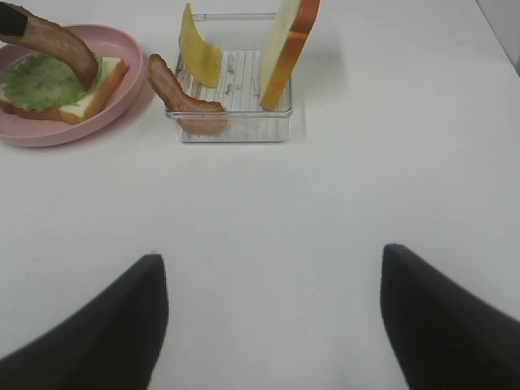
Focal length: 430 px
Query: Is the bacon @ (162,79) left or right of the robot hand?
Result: left
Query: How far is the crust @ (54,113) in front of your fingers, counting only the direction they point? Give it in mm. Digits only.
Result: 381
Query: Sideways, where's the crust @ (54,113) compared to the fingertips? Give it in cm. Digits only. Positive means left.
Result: 23.0
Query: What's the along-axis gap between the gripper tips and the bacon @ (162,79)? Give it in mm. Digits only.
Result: 338
